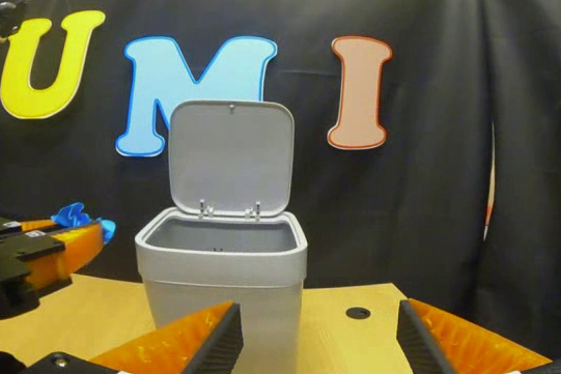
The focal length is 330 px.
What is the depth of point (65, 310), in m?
0.458
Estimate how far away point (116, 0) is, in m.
0.578
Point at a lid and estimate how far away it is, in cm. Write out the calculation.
Pixel: (232, 137)
Opposite edges: (168, 155), (292, 161)
Apparent size = √((292 − 168)² + (161 − 155)²) = 124 px
Real size ≈ 18.8 cm
Distance from the camera = focal length × real size ÷ apparent size = 330 × 18.8 ÷ 124 = 50.0 cm
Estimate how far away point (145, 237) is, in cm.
33.9
